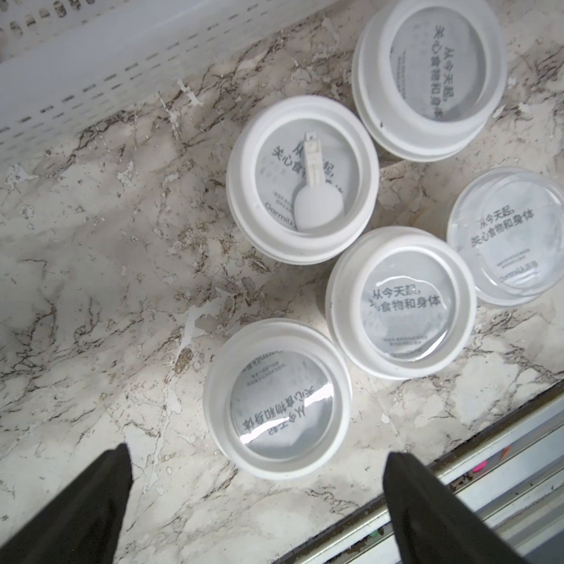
Input: Estimate the sideways and vertical offset of the white perforated basket at pixel x=90, y=55 from the gripper's line of sight. Give it in cm. Tell me briefly.
Output: Just 5.5 centimetres left and 10.5 centimetres up.
Input: Quick one: fingertip distance to the yogurt cup at pixel x=400, y=306 (cm)? Tell me briefly.
Output: 9.6 centimetres in a straight line.
Input: Looking at this frame, how far are the fingertips from the white-lidded cup at pixel x=428, y=61 (cm)? Tell me briefly.
Output: Roughly 17.8 centimetres.
Input: What is the projected distance from the fingertips to the white perforated basket at pixel x=90, y=55 along the approach direction (cm)? Tell me briefly.
Output: Close to 6.3 centimetres.
